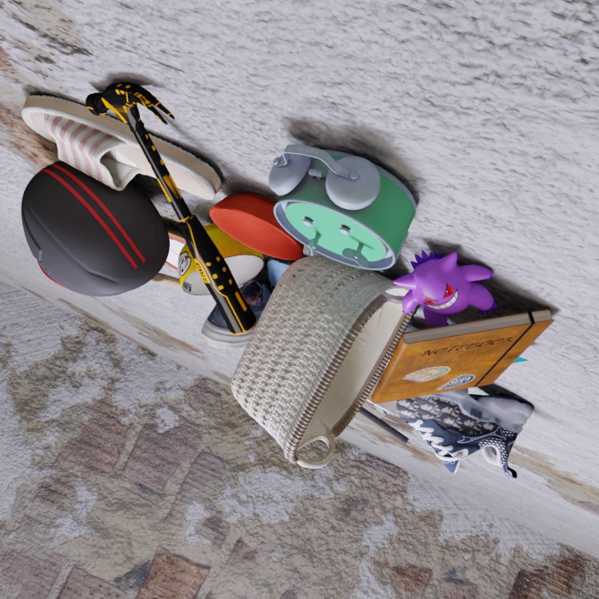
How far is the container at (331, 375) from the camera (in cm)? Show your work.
Endpoints: (383, 276), (286, 459)
Actual size ≈ 24.9 cm
Size in pixels = √((383 - 286)² + (459 - 276)²) = 207 px
Focal length ≈ 760 px
Distance from the camera = focal length · actual size / size in pixels = 760 · 24.9 / 207 = 91.4 cm
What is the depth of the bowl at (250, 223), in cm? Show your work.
Endpoints: (209, 209), (302, 255)
Actual size ≈ 12.3 cm
Size in pixels = √((302 - 209)² + (255 - 209)²) = 104 px
Distance from the camera = focal length · actual size / size in pixels = 760 · 12.3 / 104 = 89.9 cm
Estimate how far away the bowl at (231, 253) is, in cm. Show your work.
Endpoints: (178, 259), (264, 259)
Actual size ≈ 11.6 cm
Size in pixels = 264 - 178 = 86 px
Distance from the camera = focal length · actual size / size in pixels = 760 · 11.6 / 86 = 102.5 cm
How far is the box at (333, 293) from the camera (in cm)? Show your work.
Endpoints: (264, 306), (410, 317)
Actual size ≈ 19.5 cm
Size in pixels = √((410 - 264)² + (317 - 306)²) = 146 px
Distance from the camera = focal length · actual size / size in pixels = 760 · 19.5 / 146 = 101.5 cm
